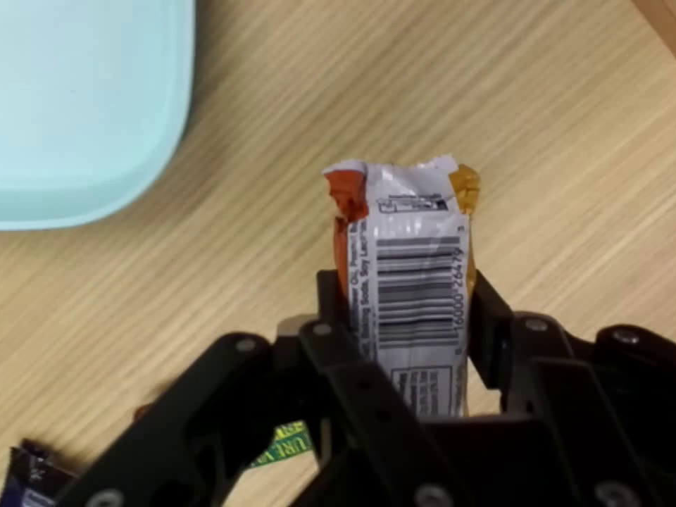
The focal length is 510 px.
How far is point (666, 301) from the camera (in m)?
0.248
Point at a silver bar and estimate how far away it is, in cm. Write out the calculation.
Pixel: (414, 211)
Endpoints: (342, 291), (472, 284)
Apparent size = √((472 - 342)² + (291 - 284)²) = 130 px
Actual size ≈ 3.6 cm
Distance from the camera = focal length × actual size / apparent size = 510 × 3.6 / 130 = 14.1 cm
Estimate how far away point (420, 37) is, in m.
0.229
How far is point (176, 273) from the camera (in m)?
0.249
